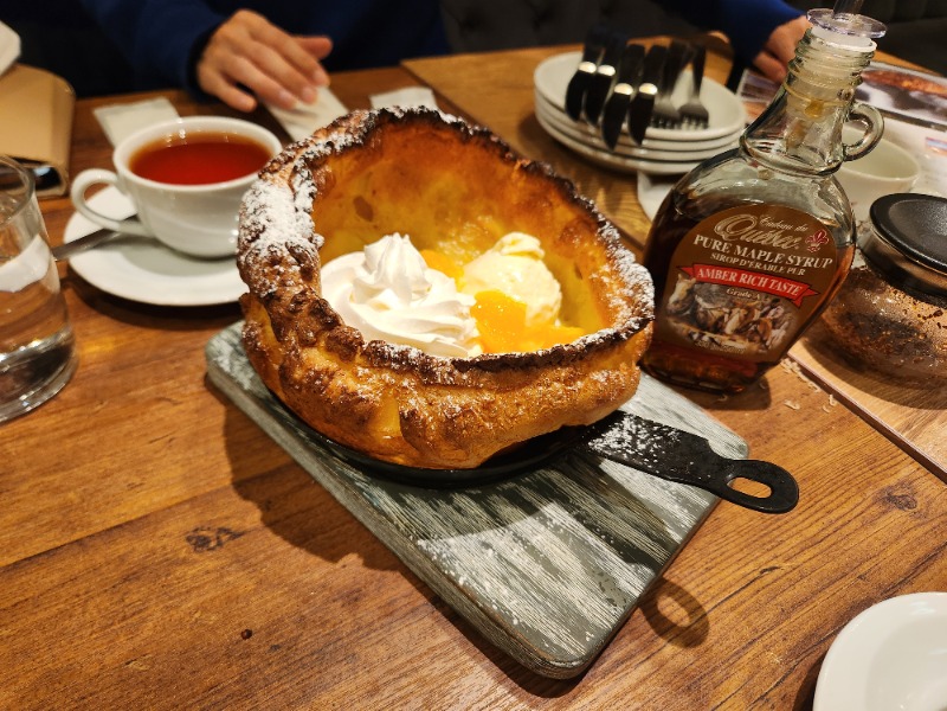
- need width of the white teacup at pixel (176, 199)
- About 82 mm
- which of the cast iron skillet and the white teacup at pixel (176, 199) does the camera see from farther away
- The white teacup
- Let me know the length of the white teacup at pixel (176, 199).
- About 124 mm
